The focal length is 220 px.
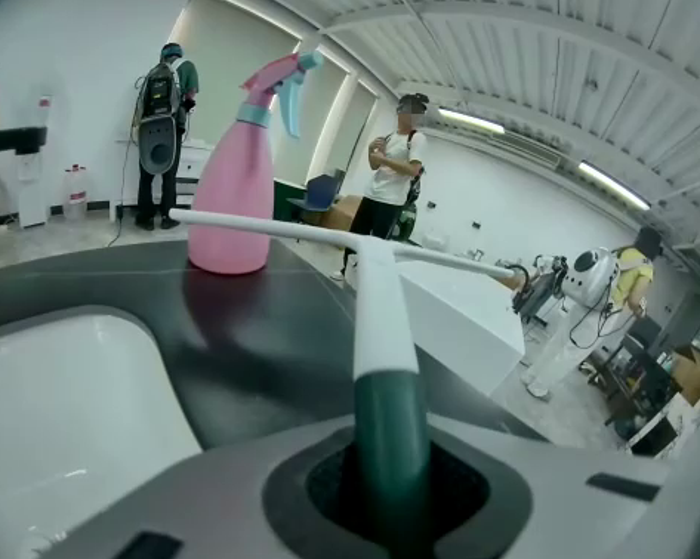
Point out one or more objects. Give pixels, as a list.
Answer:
- dark worktop (255, 361)
- squeegee (384, 317)

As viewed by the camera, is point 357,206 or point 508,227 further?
point 508,227

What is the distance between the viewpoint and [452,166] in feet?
13.533

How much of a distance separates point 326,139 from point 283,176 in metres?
0.937

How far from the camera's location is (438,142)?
165.34 inches

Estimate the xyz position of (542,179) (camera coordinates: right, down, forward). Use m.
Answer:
(3.425, -1.985, 3.080)

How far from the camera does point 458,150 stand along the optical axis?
156.94 inches

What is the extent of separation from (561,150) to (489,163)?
141.0cm

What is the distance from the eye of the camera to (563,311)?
295.8cm

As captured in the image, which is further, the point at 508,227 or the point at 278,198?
the point at 508,227

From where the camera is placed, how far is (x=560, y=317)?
293.7 cm

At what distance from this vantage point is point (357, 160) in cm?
412.9

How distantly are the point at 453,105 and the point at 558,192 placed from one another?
2.433 meters

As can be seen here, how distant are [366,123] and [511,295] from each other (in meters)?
3.956

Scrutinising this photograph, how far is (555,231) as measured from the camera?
303.7 cm

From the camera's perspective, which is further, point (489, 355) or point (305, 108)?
point (305, 108)

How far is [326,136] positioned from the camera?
3.472m

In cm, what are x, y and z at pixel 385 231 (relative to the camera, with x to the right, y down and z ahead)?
(27.7, -39.0, 176.9)
